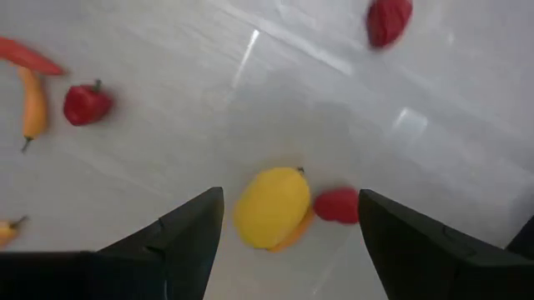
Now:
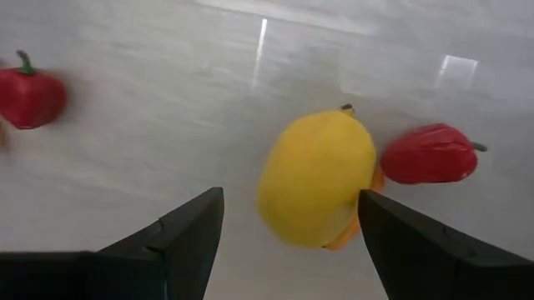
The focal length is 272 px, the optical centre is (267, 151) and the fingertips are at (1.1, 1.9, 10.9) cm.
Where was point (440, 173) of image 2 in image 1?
[344, 218]
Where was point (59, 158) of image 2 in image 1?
[90, 150]
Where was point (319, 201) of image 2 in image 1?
[273, 221]
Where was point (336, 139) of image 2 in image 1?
[290, 189]
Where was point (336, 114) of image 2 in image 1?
[293, 172]
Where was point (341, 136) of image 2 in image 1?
[292, 188]
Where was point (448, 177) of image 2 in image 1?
[348, 221]
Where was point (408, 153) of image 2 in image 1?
[329, 202]
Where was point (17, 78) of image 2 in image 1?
[86, 94]
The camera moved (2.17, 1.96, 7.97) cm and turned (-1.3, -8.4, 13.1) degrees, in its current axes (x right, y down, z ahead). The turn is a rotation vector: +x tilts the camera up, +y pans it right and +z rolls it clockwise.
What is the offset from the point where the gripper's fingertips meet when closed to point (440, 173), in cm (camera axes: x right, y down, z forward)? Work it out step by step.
Match in image 1: (344, 218)
Lens distortion: small
Corrected for the turn = (344, 218) rotated by (1.3, 8.4, -13.1) degrees = (402, 190)
Shift in x = 402 - 440 = -38 px
Pixels from centre = 402 - 267 = 135 px
Depth = (focal length × move right - pixels from centre × move ahead) / shift = (272 × 2.17 - 135 × 7.97) / (-38) = (590.24 - 1075.95) / (-38) = -485.71 / (-38) = 12.8 cm
Right of the camera = (x - centre x) × depth / focal length = (440 - 267) × 12.8 / 272 = 8.1 cm
Down from the camera = (y - centre y) × depth / focal length = (173 - 151) × 12.8 / 272 = 1.0 cm
From the fingertips = (right, down, depth) - fingertips = (8.1, 1.0, 12.8) - (1.1, 1.9, 10.9) = (7.0, -0.9, 1.9) cm
If I closed now, would that point be between the fingertips? no
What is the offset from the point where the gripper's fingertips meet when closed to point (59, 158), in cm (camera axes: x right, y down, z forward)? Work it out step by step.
Match in image 1: (90, 150)
Lens distortion: small
Corrected for the turn = (90, 150) rotated by (1.3, 8.4, -13.1) degrees = (145, 177)
Shift in x = 145 - 59 = 86 px
Pixels from centre = 145 - 267 = -122 px
Depth = (focal length × move right - pixels from centre × move ahead) / shift = (272 × 2.17 - (-122) × 7.97) / 86 = (590.24 - (-972.34)) / 86 = 1562.58 / 86 = 18.2 cm
Right of the camera ≈ -14.1 cm
Down from the camera ≈ 0.5 cm
From the fingertips = (right, down, depth) - fingertips = (-14.1, 0.5, 18.2) - (1.1, 1.9, 10.9) = (-15.2, -1.4, 7.3) cm
If I closed now, would that point be between the fingertips? no
